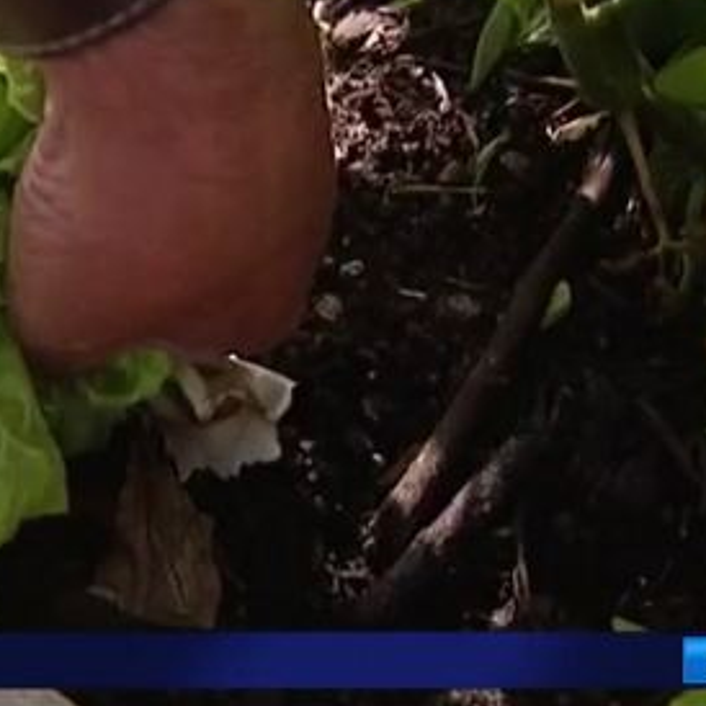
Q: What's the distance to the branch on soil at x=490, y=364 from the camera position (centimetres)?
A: ~89.1 cm
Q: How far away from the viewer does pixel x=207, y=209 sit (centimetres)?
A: ~76.4 cm
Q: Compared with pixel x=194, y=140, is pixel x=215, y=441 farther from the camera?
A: yes
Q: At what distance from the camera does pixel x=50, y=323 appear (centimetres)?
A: ~83.0 cm
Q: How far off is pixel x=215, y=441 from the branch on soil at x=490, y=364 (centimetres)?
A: ~7.6 cm
